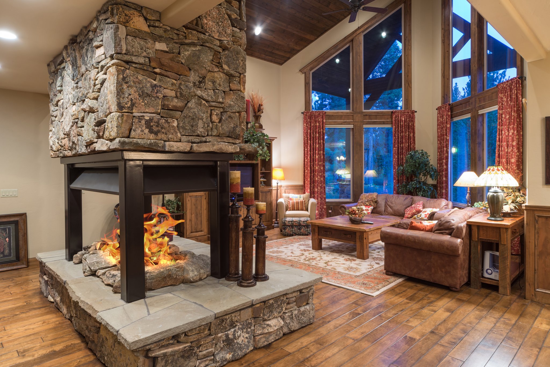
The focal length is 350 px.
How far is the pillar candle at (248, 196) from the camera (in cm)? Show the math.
Edges: (249, 187), (249, 206)
Actual size ≈ 15.7 cm
Size in pixels = 206 - 187 = 19 px
Depth = focal length · actual size / size in pixels = 350 · 15.7 / 19 = 289.2 cm
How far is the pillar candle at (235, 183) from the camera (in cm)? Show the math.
Edges: (235, 170), (235, 193)
Actual size ≈ 20.0 cm
Size in pixels = 193 - 170 = 23 px
Depth = focal length · actual size / size in pixels = 350 · 20.0 / 23 = 304.3 cm
